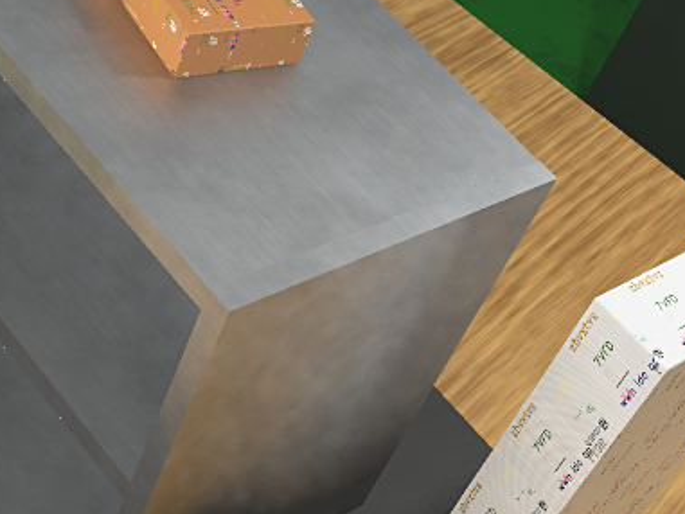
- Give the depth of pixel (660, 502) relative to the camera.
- About 1.079 m.
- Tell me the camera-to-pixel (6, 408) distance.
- About 0.930 m.
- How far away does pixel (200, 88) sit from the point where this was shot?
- About 0.737 m.
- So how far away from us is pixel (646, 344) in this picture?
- About 0.761 m.
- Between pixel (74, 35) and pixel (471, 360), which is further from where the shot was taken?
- Pixel (471, 360).
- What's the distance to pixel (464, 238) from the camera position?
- About 0.759 m.
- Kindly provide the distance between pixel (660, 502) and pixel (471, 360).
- About 0.173 m.
